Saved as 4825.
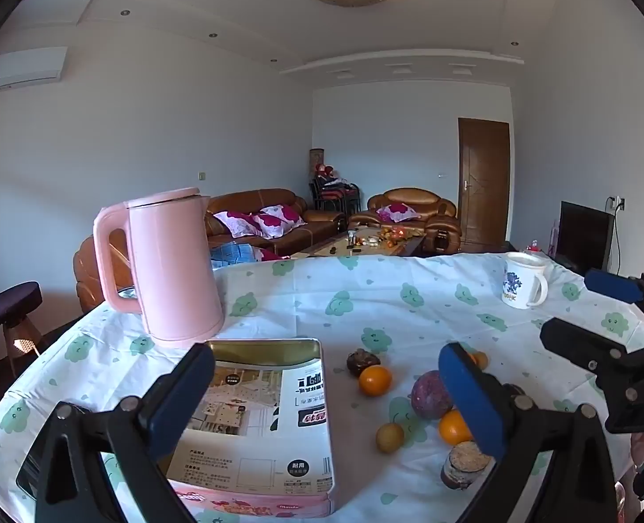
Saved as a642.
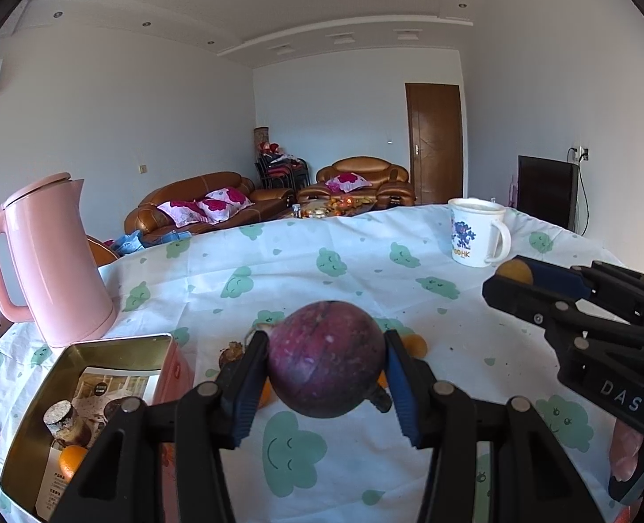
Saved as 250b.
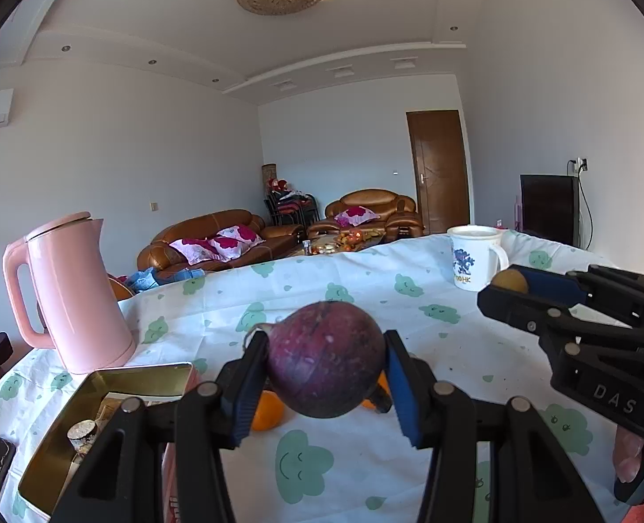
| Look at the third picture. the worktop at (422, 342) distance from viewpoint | 11 inches |
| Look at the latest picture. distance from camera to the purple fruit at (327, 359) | 3 inches |
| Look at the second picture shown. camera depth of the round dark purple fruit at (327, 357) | 3 inches |
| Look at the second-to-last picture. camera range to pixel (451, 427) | 2 inches |
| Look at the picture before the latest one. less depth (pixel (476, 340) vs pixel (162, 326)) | Pixel (476, 340) |
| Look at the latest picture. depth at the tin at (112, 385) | 9 inches |
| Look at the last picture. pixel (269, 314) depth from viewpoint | 16 inches |
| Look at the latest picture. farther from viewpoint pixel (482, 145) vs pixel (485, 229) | Pixel (482, 145) |
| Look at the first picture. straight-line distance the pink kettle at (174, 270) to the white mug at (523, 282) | 24 inches |
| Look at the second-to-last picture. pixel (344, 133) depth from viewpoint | 157 inches |
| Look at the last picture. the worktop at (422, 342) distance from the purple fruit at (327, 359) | 9 inches |
